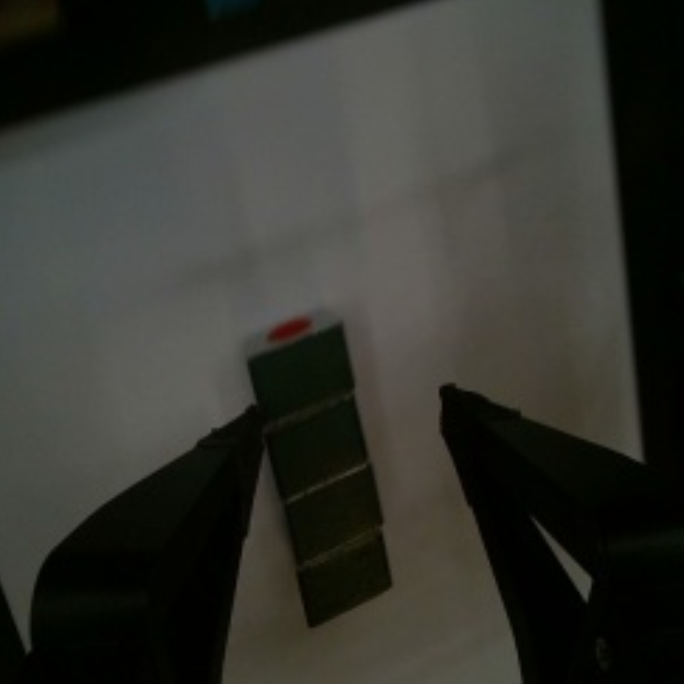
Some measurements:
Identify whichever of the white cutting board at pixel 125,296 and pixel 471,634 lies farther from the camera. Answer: Pixel 471,634.
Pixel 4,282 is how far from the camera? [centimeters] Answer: Approx. 16.1 cm.
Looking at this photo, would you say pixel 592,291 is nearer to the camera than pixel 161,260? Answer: Nope.
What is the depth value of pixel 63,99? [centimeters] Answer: Approx. 15.6 cm.
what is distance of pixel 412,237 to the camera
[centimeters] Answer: Approx. 18.4 cm.
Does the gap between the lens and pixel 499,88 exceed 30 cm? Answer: Nope.
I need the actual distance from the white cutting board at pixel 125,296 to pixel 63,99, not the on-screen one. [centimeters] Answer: Approx. 5.5 cm.
